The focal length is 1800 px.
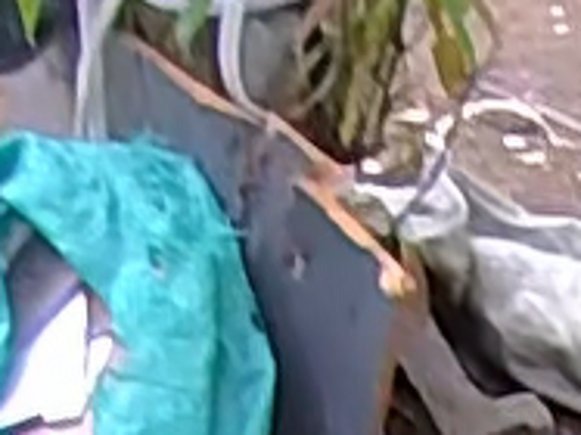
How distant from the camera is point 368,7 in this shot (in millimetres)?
1481

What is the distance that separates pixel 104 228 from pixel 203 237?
4.23 inches

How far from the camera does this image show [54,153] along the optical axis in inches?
58.05

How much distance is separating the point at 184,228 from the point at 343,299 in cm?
15.6

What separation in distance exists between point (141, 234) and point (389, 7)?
10.95 inches

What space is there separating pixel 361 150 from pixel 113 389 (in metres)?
0.37

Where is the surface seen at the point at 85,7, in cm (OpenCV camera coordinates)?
(-17.8, -18.3, 160.0)

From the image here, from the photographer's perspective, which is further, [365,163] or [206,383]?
[365,163]

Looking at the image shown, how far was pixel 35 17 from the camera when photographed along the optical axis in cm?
158.1

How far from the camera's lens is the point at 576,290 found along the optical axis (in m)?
1.94

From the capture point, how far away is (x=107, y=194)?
1463mm

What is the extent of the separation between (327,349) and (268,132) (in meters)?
0.18

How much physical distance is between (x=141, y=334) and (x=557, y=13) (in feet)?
5.58

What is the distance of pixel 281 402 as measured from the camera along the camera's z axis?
139.4cm

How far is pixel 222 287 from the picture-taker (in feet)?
4.46

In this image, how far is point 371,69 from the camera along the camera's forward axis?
1521mm

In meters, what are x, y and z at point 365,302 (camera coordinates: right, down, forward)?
(0.053, 0.061, 1.285)

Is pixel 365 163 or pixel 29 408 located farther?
pixel 365 163

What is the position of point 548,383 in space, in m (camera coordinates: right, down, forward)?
(0.279, 0.180, 1.930)

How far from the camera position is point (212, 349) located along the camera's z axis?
131.8 cm
